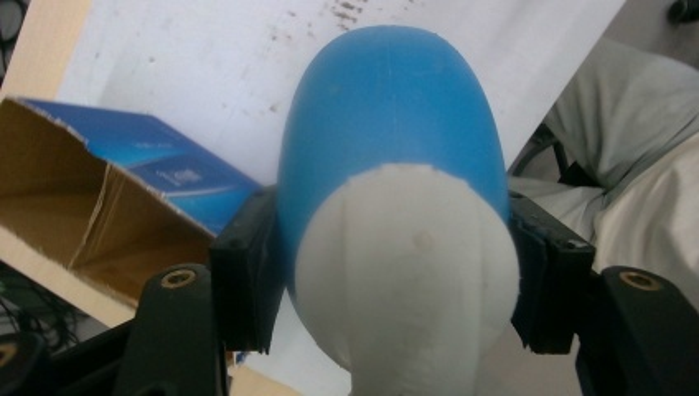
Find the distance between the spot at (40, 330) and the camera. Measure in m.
1.303 m

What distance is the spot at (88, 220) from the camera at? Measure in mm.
348 mm

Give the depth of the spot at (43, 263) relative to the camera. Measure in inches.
19.9 in

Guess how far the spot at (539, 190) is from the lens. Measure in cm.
54.7 cm

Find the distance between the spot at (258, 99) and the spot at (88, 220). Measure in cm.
21.1 cm

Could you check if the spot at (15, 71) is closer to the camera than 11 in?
no

